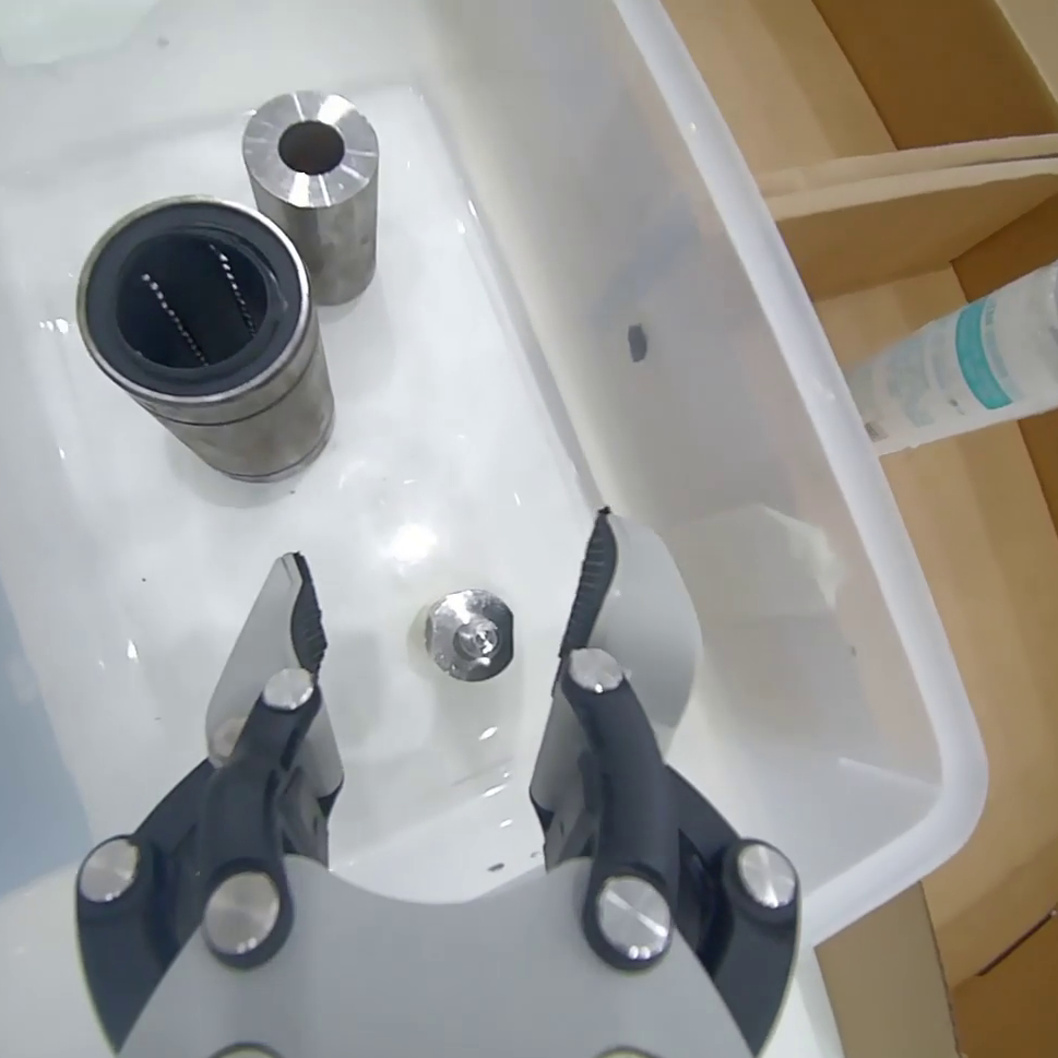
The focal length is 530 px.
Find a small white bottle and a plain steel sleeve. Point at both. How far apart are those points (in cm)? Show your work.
Small white bottle: pixel (1005, 352), depth: about 12.9 cm
Plain steel sleeve: pixel (316, 198), depth: about 14.3 cm
Offset across the image: about 19.6 cm
Depth offset = 14.3 - 12.9 = 1.4 cm
Distance = sqrt(offset across the image^2 + depth offset^2) = sqrt(19.6^2 + 1.4^2) = 19.6 cm
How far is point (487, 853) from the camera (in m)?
0.182
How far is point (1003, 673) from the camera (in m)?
0.214
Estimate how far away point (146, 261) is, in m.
0.121
